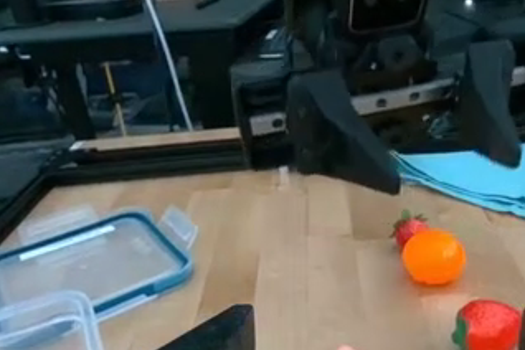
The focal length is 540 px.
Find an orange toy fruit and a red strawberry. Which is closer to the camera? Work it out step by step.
Orange toy fruit: pixel (433, 253), depth ≈ 45.0 cm
Red strawberry: pixel (411, 222), depth ≈ 49.5 cm
Compare the depths: 45.0 < 49.5
Closer to the camera: orange toy fruit
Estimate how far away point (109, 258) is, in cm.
52.5
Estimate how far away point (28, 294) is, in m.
0.482
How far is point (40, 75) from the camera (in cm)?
106.9
